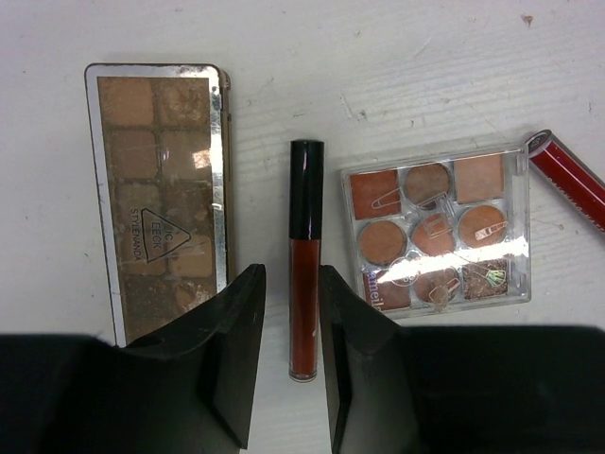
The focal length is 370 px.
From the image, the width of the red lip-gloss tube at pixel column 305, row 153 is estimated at 1.1 centimeters.
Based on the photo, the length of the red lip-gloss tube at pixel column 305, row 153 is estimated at 10.4 centimeters.
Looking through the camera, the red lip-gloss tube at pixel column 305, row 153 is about 13.9 centimeters away.
